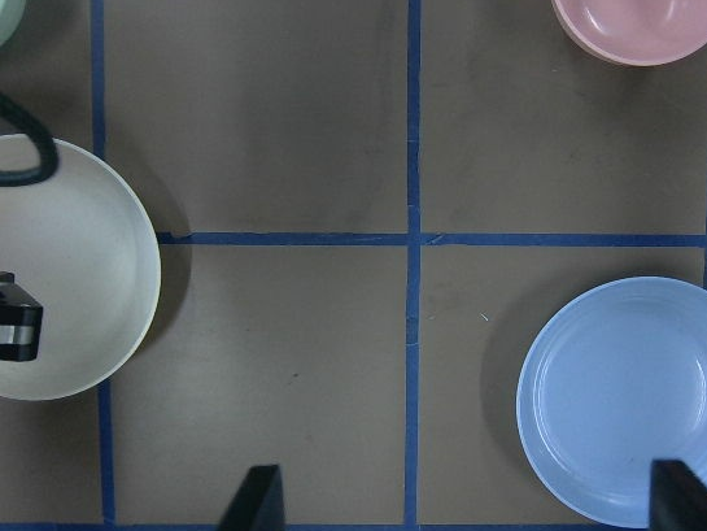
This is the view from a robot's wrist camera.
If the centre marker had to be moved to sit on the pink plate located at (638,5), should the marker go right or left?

right

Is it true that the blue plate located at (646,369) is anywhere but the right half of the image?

no

